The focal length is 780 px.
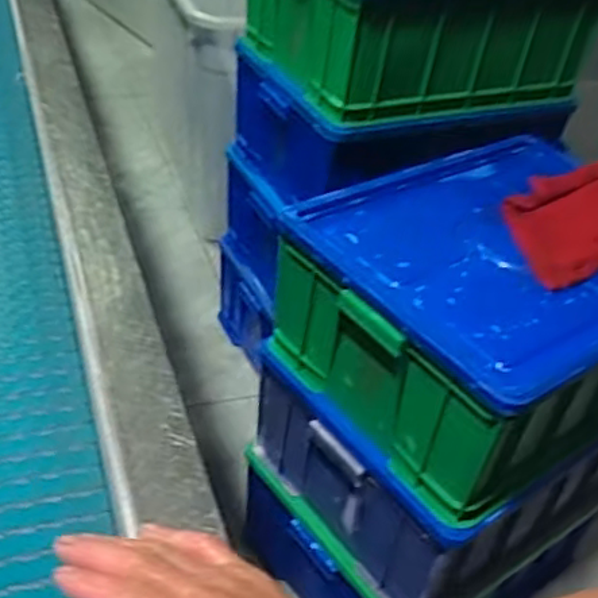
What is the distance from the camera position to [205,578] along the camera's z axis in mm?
395

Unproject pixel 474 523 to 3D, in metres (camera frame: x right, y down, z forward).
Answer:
(0.214, 0.274, 0.973)

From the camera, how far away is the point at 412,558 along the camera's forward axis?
108.3 centimetres

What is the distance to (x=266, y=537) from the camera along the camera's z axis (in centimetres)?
141.1

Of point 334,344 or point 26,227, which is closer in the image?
point 26,227

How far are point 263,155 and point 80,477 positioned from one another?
1.082m

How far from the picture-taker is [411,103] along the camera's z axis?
4.252 ft

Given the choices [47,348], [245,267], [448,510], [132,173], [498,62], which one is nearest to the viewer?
[47,348]

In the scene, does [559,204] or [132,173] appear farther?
[132,173]

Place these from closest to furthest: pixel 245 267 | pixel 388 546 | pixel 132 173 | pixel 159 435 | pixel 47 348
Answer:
pixel 159 435
pixel 47 348
pixel 388 546
pixel 245 267
pixel 132 173

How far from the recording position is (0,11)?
1.091 metres

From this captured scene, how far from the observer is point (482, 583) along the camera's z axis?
1192mm

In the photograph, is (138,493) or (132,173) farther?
(132,173)

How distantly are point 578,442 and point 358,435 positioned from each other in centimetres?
29.5

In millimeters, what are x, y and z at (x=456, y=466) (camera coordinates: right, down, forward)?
(188, 200, 949)

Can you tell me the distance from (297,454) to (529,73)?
2.482ft

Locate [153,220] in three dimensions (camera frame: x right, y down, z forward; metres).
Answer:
(-0.415, -0.223, 2.215)

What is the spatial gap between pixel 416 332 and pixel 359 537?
1.268 ft

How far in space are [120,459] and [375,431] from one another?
59.8cm

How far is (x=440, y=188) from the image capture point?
118.2 cm

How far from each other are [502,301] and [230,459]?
920mm

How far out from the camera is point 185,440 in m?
0.509

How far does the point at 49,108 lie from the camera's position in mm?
841
